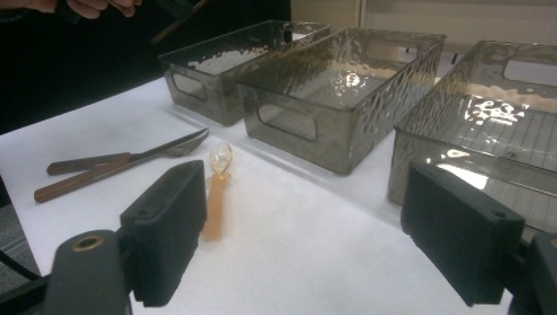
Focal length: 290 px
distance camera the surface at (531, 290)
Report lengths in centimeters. It's about 5.6 centimeters away.
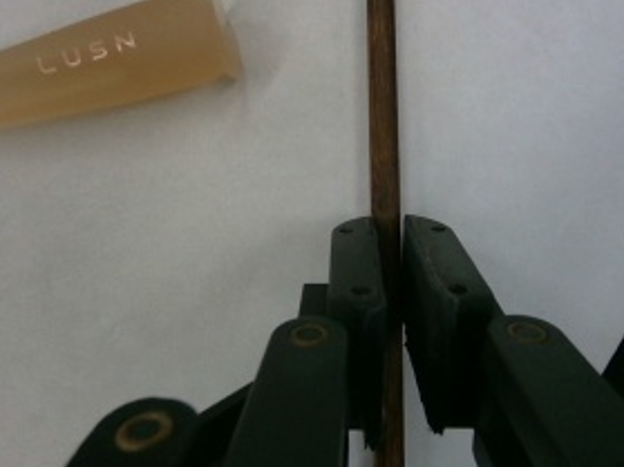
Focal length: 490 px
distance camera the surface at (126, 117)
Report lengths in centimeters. It's about 11.1 centimeters away.
